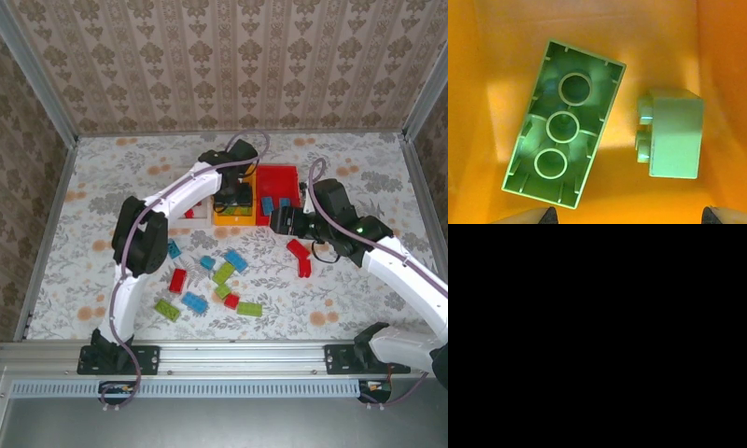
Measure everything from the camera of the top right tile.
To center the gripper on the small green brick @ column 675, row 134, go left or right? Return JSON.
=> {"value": "right"}
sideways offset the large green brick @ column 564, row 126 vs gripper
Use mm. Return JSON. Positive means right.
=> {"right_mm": -26}
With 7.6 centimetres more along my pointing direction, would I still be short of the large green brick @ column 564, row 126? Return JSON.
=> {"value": false}
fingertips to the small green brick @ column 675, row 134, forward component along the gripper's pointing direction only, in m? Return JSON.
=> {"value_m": 0.036}
